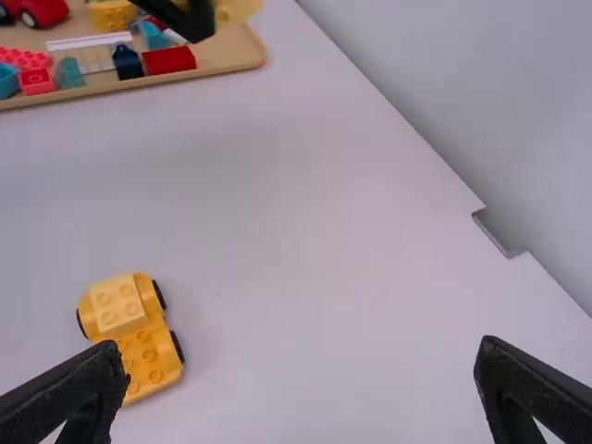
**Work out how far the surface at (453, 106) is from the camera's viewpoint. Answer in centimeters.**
45.2

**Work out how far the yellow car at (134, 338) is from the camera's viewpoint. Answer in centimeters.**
26.7

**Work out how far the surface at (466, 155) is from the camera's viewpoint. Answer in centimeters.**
45.6

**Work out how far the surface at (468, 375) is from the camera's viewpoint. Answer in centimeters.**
30.6

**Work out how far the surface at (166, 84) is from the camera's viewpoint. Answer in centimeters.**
47.7

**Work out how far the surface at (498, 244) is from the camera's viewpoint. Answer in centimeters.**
39.1

